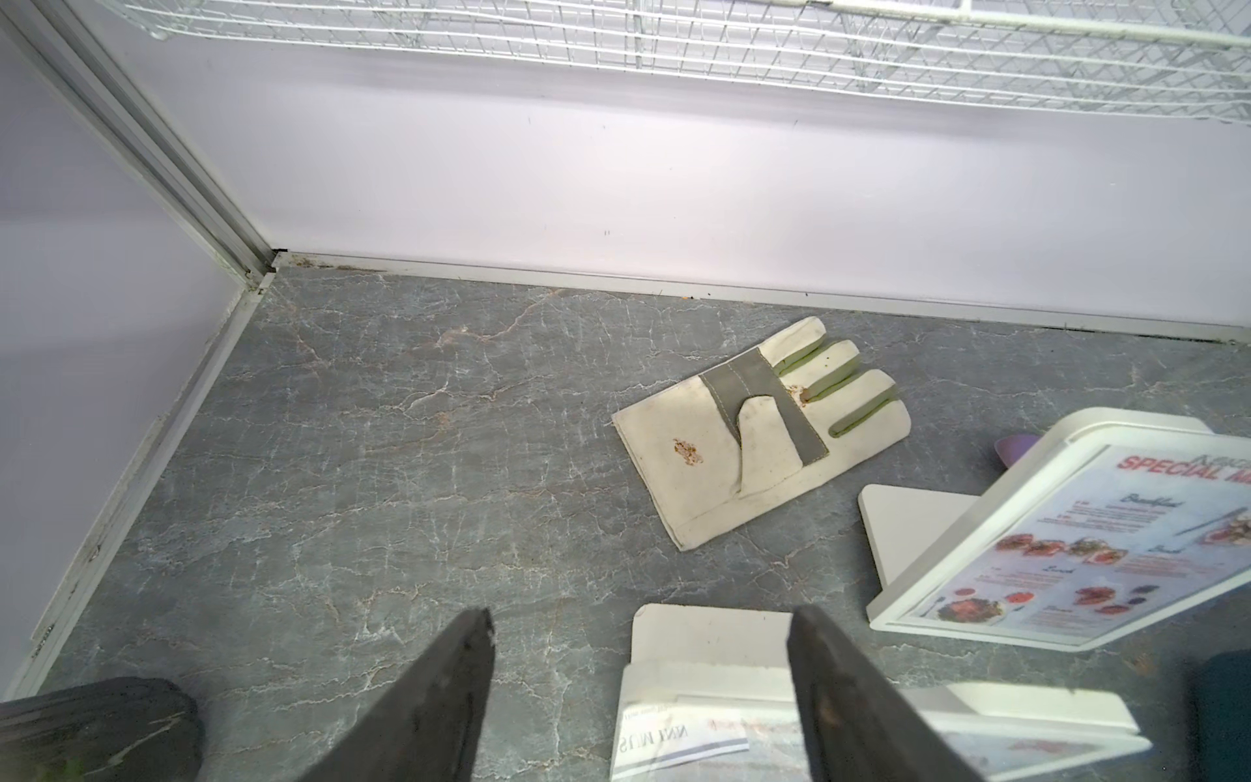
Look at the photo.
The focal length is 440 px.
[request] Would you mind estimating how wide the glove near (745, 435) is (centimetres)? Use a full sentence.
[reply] The glove near (745, 435) is approximately 13.4 cm in width.
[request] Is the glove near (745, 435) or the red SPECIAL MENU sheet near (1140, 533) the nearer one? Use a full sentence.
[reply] Out of the glove near (745, 435) and the red SPECIAL MENU sheet near (1140, 533), closest to the camera is the red SPECIAL MENU sheet.
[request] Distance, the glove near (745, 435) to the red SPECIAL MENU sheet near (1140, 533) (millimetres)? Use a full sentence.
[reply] The distance of the glove near (745, 435) from the red SPECIAL MENU sheet near (1140, 533) is about 239 mm.
